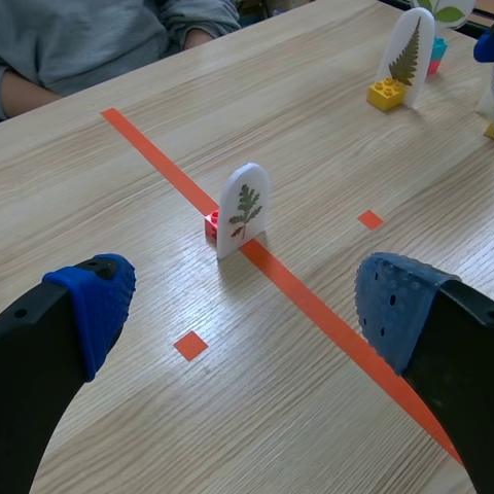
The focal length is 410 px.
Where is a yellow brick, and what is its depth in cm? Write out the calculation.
Position in the image: (385, 93)
Edges: (370, 85), (401, 102)
Span in the image = √((401 − 370)² + (102 − 85)²) = 35 px
Actual span ≈ 4.5 cm
Distance from the camera = focal length × actual span ÷ span in the image = 410 × 4.5 ÷ 35 = 52.7 cm
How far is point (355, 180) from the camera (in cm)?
43.5
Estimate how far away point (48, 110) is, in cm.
52.1
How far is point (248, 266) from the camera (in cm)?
36.9
